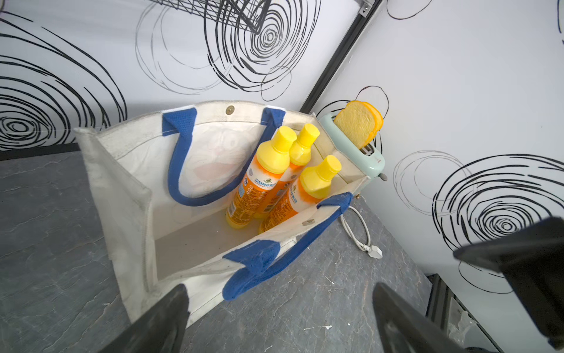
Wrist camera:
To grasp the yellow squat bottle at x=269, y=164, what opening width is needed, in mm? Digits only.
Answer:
50
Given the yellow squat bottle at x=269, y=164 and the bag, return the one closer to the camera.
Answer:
bag
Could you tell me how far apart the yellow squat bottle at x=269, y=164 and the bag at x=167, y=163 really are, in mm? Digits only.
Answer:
130
